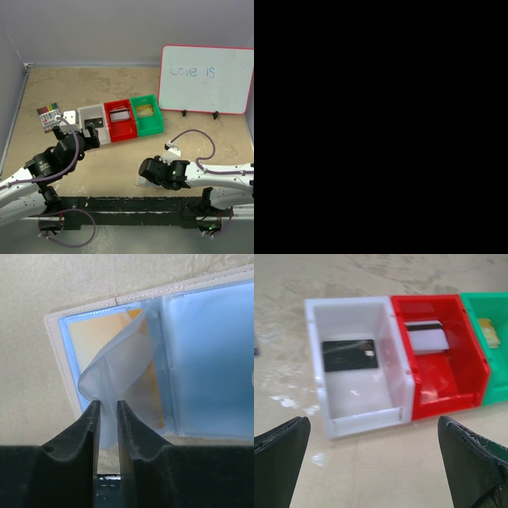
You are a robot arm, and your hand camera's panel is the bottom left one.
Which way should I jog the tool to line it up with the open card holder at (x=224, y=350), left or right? right
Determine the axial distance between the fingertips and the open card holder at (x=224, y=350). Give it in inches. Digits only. 0.8
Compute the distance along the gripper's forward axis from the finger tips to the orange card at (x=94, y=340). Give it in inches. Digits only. 1.9
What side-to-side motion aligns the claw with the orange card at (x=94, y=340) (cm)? 1.1 left
